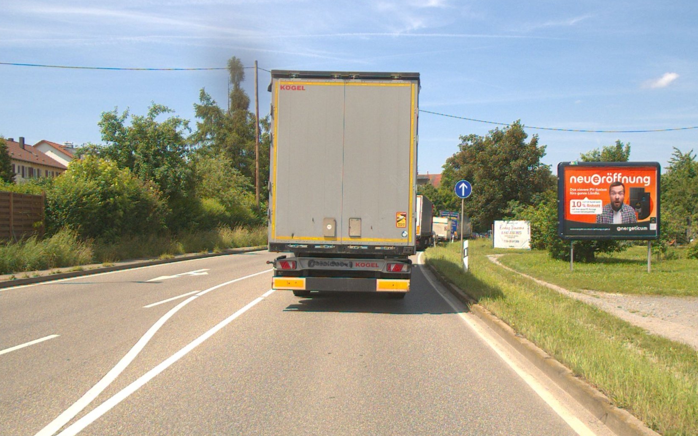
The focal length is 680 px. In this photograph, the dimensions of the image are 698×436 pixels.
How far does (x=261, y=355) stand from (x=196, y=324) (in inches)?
101

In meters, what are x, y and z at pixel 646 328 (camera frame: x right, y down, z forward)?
(5.55, 1.97, 12.57)

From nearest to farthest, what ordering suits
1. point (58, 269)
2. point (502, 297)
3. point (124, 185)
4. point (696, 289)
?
point (502, 297), point (58, 269), point (696, 289), point (124, 185)

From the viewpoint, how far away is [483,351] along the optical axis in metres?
8.32

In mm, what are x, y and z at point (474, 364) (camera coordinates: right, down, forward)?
(1390, 1547, 7533)

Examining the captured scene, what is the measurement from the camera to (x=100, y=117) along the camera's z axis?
3075cm

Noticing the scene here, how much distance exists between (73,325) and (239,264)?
47.6 ft

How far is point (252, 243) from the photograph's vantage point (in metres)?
39.8

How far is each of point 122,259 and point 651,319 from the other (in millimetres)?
17061

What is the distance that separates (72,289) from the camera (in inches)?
587

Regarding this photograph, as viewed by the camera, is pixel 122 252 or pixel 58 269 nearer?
pixel 58 269

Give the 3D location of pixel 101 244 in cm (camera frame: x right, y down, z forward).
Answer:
(-818, 84, 2271)

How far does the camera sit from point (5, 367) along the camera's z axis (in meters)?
7.13

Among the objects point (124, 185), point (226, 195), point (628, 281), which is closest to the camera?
point (628, 281)

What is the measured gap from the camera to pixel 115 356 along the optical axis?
777cm

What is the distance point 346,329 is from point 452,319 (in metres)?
2.09

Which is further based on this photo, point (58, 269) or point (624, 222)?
point (624, 222)

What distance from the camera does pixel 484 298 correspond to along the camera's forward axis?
12534 millimetres

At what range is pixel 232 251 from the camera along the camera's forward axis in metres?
31.8

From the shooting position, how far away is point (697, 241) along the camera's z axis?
3454 centimetres

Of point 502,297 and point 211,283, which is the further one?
point 211,283

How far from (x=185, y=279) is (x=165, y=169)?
42.6ft

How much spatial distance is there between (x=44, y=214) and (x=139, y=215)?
5.46m
